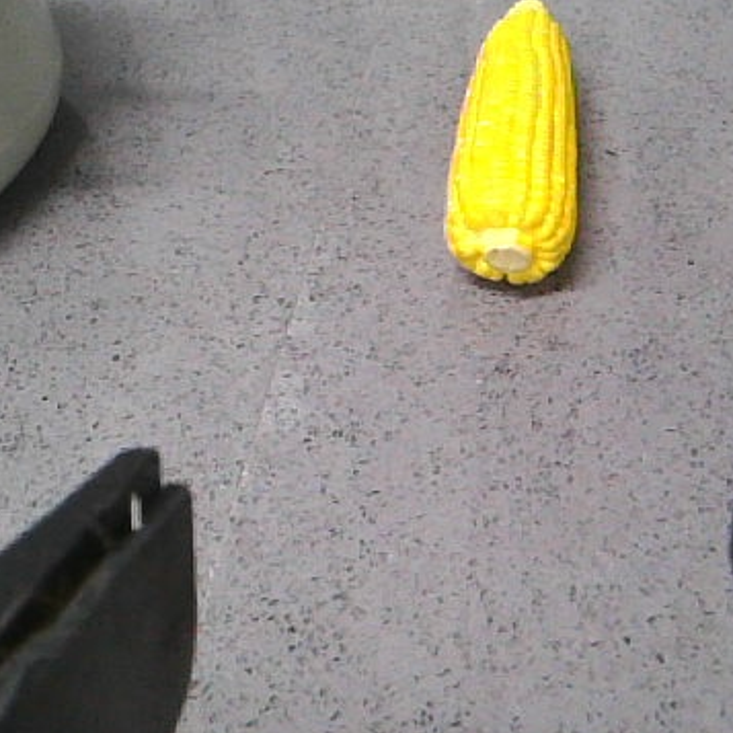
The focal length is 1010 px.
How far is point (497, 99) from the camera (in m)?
0.422
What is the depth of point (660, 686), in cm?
28.7
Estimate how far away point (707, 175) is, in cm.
44.7
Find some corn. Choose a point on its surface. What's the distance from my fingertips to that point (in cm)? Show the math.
Where the fingertips would meet: at (462, 514), depth ≈ 11.7 cm
Corn: at (510, 224), depth ≈ 37.6 cm
Ahead = object depth − fingertip depth = 37.6 − 11.7 = 25.9 cm
Right of the fingertips ≈ 2.4 cm
Down from the fingertips ≈ -3.6 cm
Total distance = √(ahead² + right² + down²) = √(25.9² + 2.4² + (-3.6)²) = 26.3 cm
